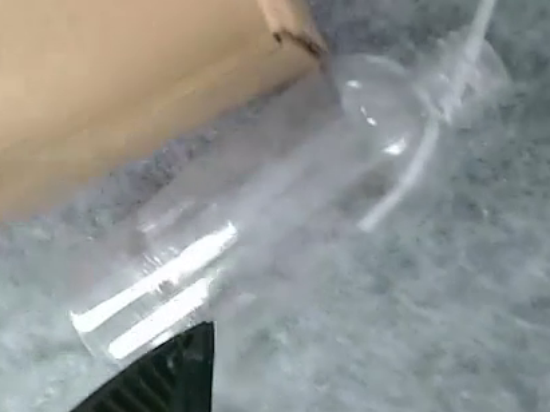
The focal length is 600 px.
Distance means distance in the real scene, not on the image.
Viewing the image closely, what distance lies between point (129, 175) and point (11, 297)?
58 millimetres

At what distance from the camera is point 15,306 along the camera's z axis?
190mm

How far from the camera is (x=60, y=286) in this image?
18.6cm

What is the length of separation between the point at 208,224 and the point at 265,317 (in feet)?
0.106

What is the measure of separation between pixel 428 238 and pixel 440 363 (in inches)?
1.42

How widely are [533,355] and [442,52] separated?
3.31 inches

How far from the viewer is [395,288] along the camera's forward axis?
0.167 m

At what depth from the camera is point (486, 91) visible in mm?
154

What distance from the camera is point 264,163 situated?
16.8cm

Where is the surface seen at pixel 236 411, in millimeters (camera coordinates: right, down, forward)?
(-12, 63, 182)

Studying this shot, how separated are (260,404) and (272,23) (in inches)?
4.31

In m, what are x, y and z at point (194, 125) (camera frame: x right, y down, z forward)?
(-0.022, -0.022, 0.167)

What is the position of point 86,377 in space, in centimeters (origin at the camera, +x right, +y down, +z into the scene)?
(-6.0, 5.5, 18.9)

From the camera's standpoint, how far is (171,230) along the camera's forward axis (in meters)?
0.176

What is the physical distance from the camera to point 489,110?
15.5 centimetres

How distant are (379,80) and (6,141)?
0.111 meters

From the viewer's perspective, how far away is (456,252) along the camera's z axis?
162mm

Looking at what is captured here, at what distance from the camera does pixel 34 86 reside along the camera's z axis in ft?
0.584
